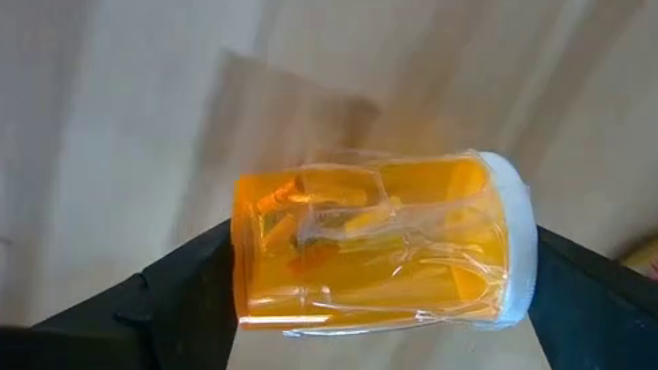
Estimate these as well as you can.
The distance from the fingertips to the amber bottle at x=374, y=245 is 0.9 in.
